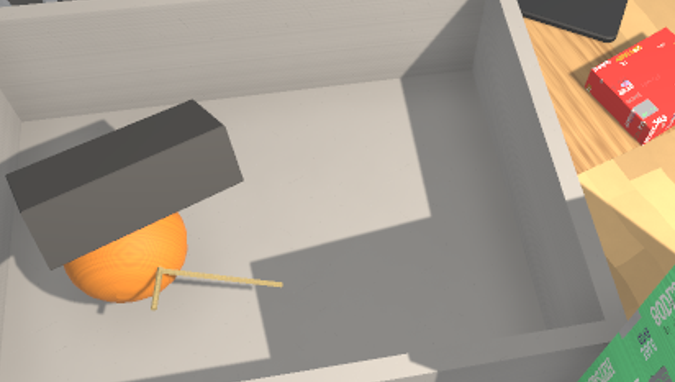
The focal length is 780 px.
measured depth of the box at column 123, row 181: 46.4 cm
pixel column 398, row 284 depth value: 57.3 cm
larger camera distance pixel column 117, row 235 or pixel column 292, row 336: Pixel column 292, row 336
